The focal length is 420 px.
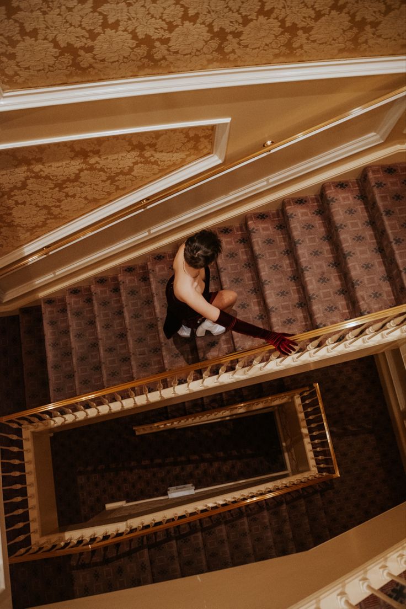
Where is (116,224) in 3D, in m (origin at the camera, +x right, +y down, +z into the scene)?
(-0.80, -0.74, 3.88)

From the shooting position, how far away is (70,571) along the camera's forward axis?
5.33 m

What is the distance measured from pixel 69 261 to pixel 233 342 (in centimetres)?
189

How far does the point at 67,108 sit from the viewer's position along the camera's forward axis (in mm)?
2553

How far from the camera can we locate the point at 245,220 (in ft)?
14.7

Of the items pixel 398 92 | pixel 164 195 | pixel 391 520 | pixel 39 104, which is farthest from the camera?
pixel 391 520

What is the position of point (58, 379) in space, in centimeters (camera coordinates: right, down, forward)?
(-162, 83, 471)

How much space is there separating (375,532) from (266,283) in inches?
102

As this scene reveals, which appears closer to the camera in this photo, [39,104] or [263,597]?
[39,104]

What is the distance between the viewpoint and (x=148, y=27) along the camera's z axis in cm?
220

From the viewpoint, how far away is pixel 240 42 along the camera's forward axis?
7.92 ft

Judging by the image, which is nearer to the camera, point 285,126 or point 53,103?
point 53,103

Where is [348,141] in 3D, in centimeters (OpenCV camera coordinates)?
(126, -141, 366)

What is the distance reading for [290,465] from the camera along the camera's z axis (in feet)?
22.2

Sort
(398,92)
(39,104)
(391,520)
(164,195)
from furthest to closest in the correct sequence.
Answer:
(391,520) → (164,195) → (398,92) → (39,104)

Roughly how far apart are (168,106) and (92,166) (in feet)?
2.64

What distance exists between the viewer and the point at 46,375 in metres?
5.09

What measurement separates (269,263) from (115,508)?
158 inches

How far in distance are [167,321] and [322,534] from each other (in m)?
4.29

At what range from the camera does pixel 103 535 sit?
14.6ft

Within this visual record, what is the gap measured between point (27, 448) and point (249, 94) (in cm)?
405

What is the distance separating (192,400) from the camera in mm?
6199

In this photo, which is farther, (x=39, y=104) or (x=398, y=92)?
(x=398, y=92)
